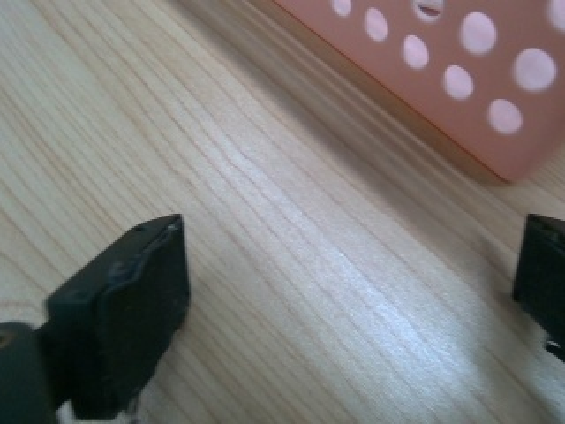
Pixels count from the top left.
Checking: how far is the surface at (78, 218) from my camera right now? Reply in plain English. That's 117mm.
distance camera the surface at (336, 401)
Reply in plain English. About 89mm.
Let me know how far beyond the surface at (558, 71) the surface at (497, 249) sits along the viewing direction. Reply in plain English. Estimated 28mm.
What is the depth value of the surface at (225, 370)? Reply in plain English. Roughly 94mm.
